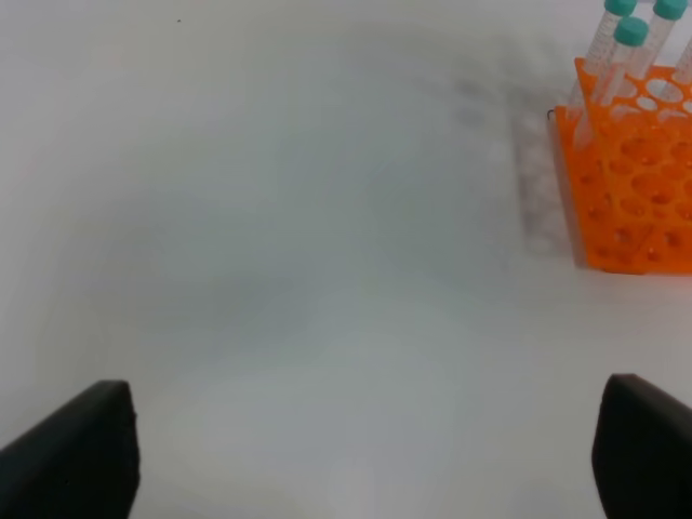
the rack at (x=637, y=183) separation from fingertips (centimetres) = 37.3
